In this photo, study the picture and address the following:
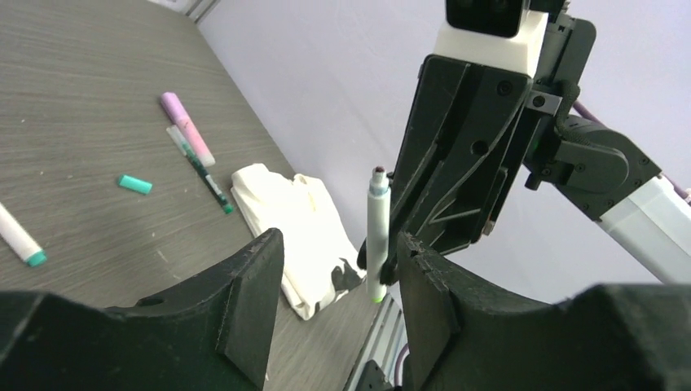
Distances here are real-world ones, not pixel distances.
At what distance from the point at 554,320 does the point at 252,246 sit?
0.328 feet

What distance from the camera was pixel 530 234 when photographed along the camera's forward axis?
2.089ft

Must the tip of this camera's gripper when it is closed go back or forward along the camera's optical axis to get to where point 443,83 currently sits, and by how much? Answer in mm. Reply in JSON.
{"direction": "forward", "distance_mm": 38}

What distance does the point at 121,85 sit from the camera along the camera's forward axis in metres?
0.448

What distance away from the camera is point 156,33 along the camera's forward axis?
22.71 inches

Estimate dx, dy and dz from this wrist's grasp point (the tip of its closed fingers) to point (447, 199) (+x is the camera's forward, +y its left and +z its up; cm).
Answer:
(3.5, -5.6, 1.7)

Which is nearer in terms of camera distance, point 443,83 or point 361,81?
point 443,83

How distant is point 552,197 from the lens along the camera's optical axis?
0.614 meters

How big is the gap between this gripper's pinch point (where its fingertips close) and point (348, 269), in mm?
456

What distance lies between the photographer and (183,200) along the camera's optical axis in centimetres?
42.6

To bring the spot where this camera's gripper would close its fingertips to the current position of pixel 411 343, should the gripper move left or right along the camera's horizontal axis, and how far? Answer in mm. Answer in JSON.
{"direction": "right", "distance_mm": 24}

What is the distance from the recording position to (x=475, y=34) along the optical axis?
19.3cm

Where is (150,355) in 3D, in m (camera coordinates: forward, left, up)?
(0.052, 0.029, -0.023)

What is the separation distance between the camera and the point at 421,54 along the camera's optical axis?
2.076 feet

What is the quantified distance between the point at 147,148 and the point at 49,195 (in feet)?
0.449

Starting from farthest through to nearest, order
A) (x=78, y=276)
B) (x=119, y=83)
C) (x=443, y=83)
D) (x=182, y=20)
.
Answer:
(x=182, y=20)
(x=119, y=83)
(x=78, y=276)
(x=443, y=83)

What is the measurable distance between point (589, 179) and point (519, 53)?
12.3 cm

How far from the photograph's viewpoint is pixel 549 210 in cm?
62.0

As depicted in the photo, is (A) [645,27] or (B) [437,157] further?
(A) [645,27]

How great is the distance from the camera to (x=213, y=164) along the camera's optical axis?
20.08 inches

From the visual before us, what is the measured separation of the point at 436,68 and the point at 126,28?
21.05 inches

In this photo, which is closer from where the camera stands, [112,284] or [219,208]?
[112,284]

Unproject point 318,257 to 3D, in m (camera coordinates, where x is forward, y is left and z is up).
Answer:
(0.544, 0.042, -0.091)

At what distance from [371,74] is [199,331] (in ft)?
2.168

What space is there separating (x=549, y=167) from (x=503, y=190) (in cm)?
7.2

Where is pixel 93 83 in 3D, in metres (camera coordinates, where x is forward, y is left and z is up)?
(0.412, 0.298, 0.135)

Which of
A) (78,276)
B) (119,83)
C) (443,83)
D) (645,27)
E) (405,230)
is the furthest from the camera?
(645,27)
